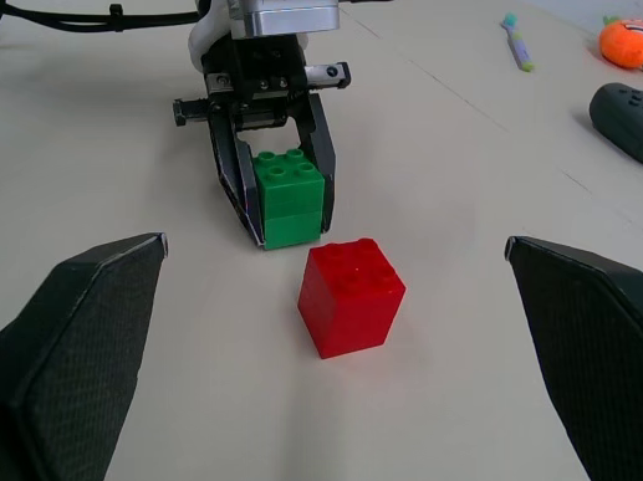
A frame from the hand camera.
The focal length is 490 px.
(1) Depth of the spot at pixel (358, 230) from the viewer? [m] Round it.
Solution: around 0.27 m
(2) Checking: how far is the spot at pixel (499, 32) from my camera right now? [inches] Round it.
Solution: around 25 in
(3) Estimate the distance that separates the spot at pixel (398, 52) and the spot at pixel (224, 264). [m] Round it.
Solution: around 0.36 m
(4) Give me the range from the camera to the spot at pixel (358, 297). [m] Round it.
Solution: around 0.18 m
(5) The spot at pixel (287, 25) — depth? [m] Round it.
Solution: around 0.19 m
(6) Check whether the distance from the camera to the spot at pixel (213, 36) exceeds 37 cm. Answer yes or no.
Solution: no
